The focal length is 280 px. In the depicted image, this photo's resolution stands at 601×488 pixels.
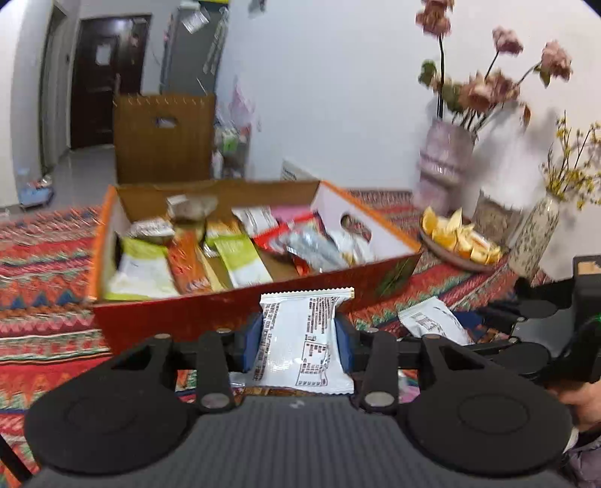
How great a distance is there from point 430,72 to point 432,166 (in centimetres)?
22.6

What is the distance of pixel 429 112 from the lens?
72.0 centimetres

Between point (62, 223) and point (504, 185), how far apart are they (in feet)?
3.045

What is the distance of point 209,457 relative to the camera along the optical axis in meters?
0.040

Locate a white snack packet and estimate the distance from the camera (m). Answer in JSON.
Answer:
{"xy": [301, 338], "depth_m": 0.131}

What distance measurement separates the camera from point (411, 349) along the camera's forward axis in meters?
0.093

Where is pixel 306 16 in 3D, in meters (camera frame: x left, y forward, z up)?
(-0.040, 1.095, 1.225)

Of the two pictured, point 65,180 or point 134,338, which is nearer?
point 134,338

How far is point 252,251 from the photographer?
319 mm

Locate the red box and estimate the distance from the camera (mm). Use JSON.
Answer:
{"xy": [225, 312], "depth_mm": 196}

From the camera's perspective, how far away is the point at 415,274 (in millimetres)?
382

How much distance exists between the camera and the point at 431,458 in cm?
3.8

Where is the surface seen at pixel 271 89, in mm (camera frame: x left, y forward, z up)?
(168, 1496, 968)

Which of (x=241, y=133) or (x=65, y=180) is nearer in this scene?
(x=241, y=133)

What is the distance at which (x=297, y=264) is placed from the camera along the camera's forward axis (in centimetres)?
31.2

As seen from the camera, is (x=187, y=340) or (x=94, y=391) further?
(x=187, y=340)

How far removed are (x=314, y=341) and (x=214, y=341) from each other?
0.055 meters

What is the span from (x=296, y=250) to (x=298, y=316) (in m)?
0.173

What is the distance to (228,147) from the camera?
5.617ft
